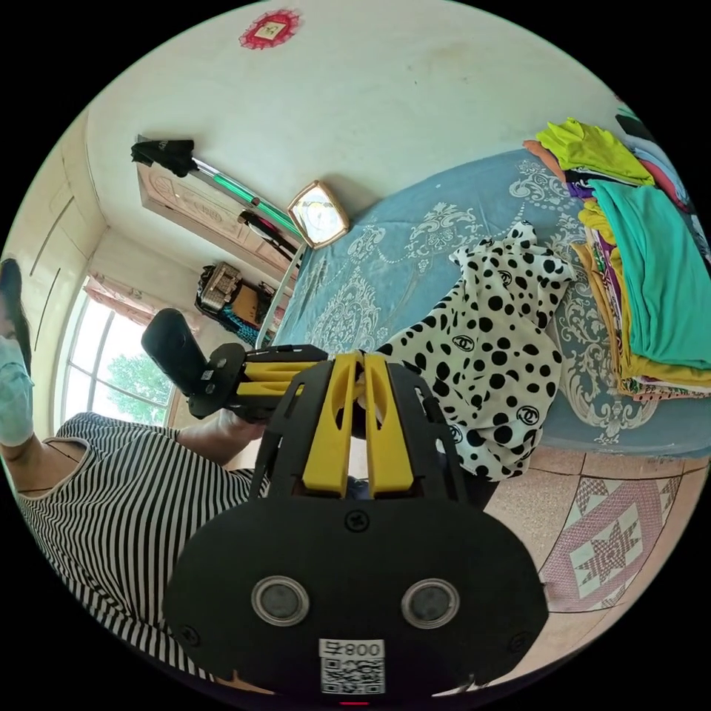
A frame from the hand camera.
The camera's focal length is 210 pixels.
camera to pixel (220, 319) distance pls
~232.8 centimetres
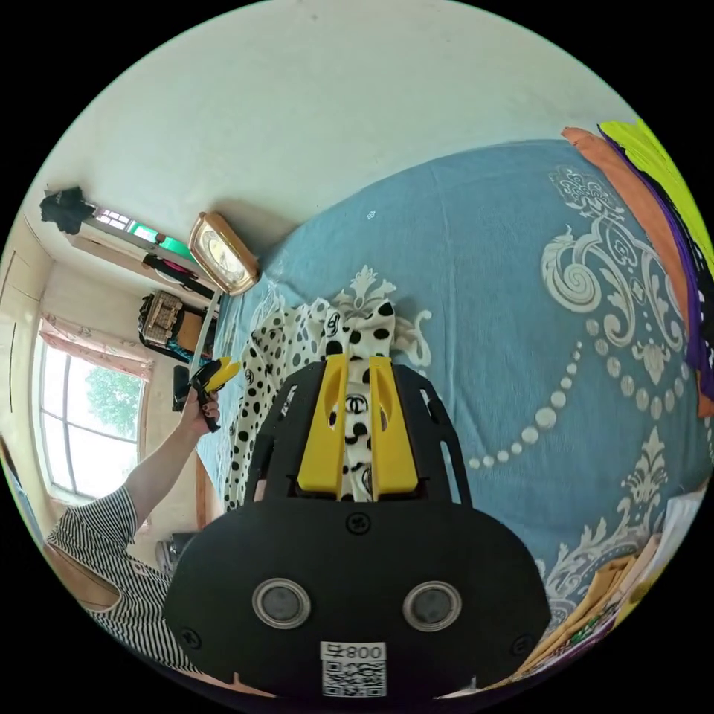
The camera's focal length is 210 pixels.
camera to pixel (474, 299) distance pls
~21.6 centimetres
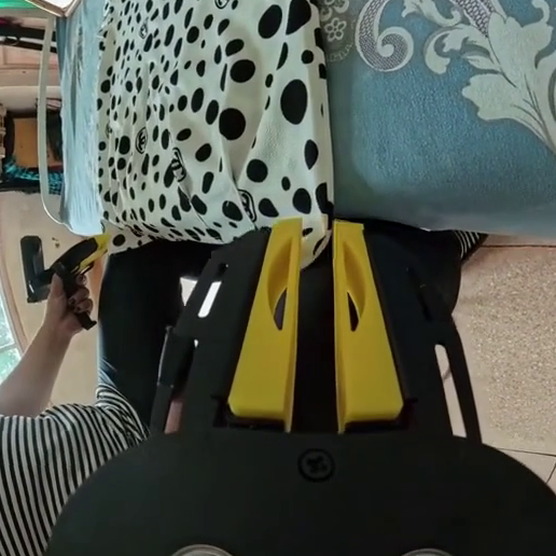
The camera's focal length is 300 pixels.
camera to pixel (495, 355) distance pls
~65.1 centimetres
